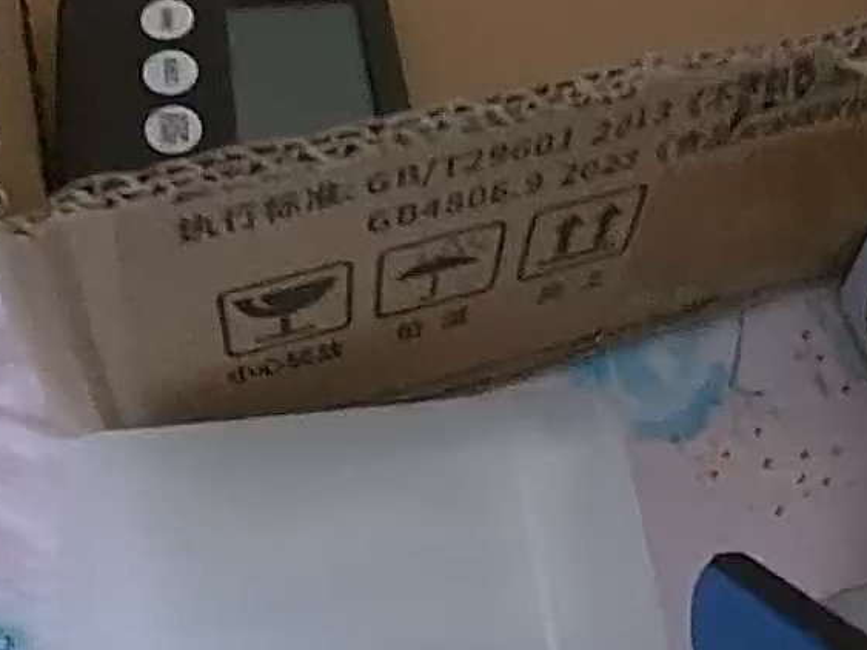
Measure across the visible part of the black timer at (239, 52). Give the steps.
Physical size ≈ 7.0 cm
Opposite edges: (55, 93), (392, 19)
Size in the image = √((392 − 55)² + (93 − 19)²) = 345 px
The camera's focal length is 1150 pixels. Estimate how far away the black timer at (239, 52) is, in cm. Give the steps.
Distance from the camera = focal length × physical size ÷ size in the image = 1150 × 7.0 ÷ 345 = 23.3 cm
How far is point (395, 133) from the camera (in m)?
0.145
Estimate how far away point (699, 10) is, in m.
0.248
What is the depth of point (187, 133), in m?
0.212
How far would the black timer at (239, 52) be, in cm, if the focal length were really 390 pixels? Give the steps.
Distance from the camera = focal length × physical size ÷ size in the image = 390 × 7.0 ÷ 345 = 7.9 cm
